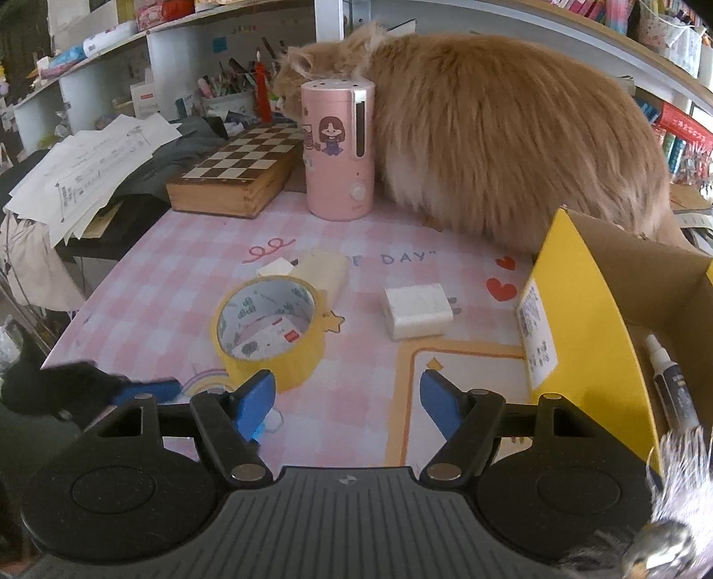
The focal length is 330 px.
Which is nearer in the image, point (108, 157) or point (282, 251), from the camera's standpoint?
point (282, 251)

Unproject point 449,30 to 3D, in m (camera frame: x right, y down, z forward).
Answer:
(0.232, -0.587, 0.532)

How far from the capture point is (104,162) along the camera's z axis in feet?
1.546

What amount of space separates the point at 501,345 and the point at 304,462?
0.192 metres

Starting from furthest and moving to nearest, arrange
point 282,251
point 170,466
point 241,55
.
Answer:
point 241,55, point 282,251, point 170,466

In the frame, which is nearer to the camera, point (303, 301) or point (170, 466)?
point (170, 466)

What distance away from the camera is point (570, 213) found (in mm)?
211

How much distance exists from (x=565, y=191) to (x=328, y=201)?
263 millimetres

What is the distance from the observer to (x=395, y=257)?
1.161 feet

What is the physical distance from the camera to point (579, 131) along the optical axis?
216 millimetres

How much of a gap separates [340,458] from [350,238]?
244 mm

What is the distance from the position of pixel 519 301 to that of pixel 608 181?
0.148m

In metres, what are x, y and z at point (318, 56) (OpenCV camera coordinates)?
(-0.032, -0.299, 0.335)

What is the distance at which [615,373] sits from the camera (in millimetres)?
130

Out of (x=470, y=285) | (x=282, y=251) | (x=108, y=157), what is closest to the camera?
(x=470, y=285)

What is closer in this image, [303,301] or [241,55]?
[303,301]

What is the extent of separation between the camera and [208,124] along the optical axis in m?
0.557

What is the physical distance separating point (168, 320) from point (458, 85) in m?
0.365

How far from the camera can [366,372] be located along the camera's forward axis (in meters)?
0.258

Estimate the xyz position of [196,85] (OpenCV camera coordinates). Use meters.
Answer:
(-0.375, -0.539, 0.659)

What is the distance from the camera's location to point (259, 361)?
0.709ft

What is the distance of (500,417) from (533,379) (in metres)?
0.198

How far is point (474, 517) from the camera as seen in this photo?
45mm
